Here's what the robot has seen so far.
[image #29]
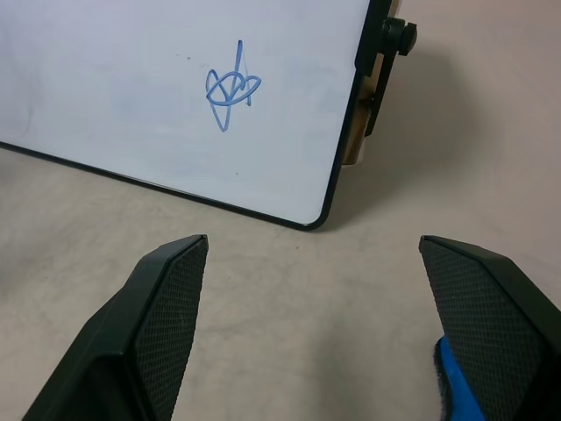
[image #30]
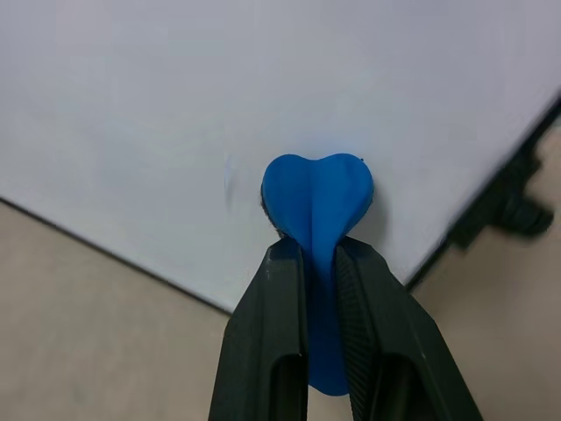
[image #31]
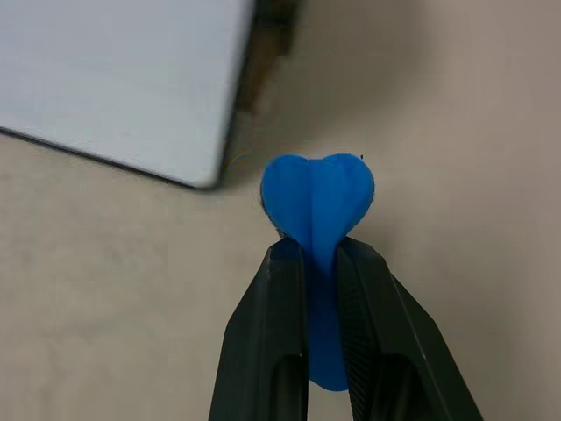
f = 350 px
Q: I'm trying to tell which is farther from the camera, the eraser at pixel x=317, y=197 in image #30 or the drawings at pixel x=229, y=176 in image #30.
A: drawings
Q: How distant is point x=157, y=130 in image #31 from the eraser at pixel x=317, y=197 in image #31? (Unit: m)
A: 0.088
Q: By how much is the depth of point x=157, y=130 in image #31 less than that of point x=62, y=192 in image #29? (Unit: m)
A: 0.065
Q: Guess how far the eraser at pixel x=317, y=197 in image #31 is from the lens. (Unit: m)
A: 0.097
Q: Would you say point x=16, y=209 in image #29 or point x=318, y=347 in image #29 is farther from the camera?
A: point x=16, y=209 in image #29
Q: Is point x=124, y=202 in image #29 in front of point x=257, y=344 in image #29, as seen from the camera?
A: No.
